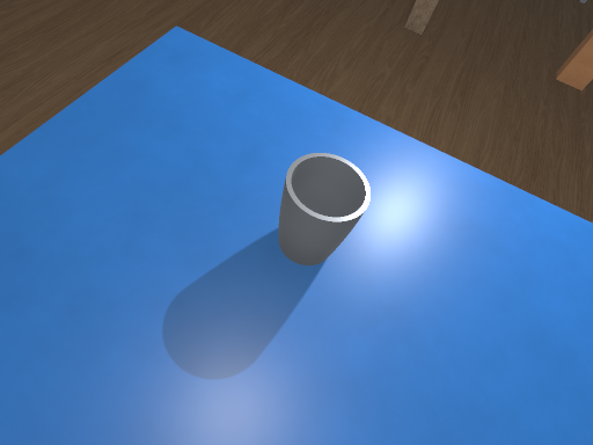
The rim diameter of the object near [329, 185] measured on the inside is 0.057 m.
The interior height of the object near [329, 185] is 0.078 m.
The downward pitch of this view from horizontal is 54°.
